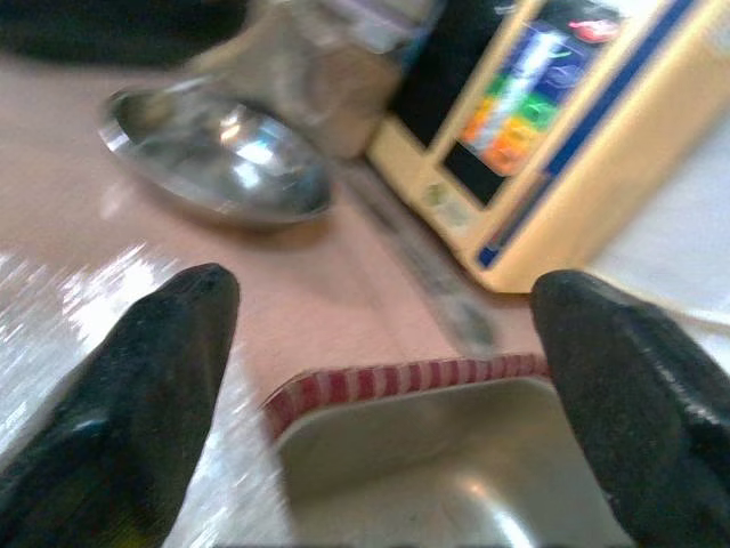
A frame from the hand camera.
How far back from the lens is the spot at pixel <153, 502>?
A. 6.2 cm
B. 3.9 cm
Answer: A
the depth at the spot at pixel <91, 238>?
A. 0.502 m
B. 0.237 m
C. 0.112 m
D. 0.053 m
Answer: B
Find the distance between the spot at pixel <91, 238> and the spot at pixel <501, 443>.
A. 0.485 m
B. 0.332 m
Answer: B
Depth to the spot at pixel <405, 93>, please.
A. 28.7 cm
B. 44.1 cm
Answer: B
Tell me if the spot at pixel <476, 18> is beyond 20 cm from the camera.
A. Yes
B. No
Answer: A
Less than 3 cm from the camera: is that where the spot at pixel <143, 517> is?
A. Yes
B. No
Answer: B
